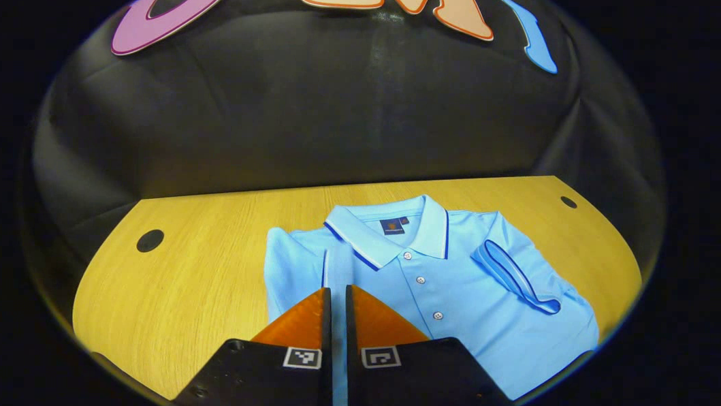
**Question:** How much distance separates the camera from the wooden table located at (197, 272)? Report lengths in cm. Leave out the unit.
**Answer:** 17.6

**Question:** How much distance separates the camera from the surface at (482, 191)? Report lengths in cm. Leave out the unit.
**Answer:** 37.1

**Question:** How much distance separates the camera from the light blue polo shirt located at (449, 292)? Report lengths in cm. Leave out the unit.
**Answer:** 18.5

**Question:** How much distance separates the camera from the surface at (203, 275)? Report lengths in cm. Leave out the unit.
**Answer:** 17.4

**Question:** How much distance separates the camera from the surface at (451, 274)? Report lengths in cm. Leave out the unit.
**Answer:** 20.5

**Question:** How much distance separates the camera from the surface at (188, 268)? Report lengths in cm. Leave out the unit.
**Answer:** 17.7

